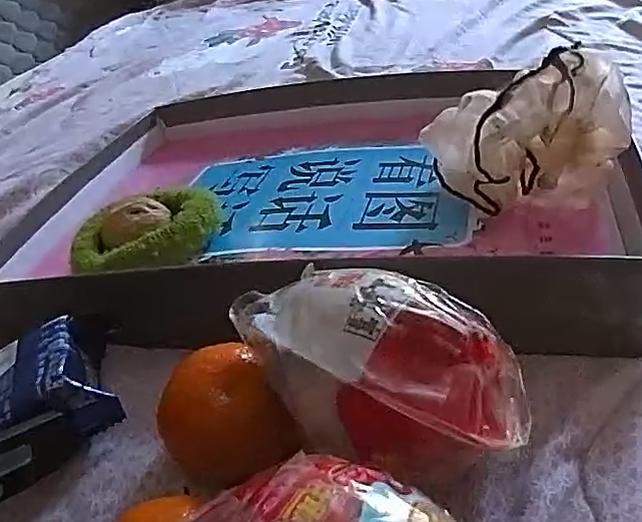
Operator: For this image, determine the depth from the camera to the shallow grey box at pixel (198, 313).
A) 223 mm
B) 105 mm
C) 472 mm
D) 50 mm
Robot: A) 223 mm
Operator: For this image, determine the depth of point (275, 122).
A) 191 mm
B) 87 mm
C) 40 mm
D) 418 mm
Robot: D) 418 mm
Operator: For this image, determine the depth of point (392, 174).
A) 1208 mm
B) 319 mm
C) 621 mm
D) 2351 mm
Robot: B) 319 mm
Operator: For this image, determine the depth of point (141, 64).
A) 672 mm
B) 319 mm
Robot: A) 672 mm
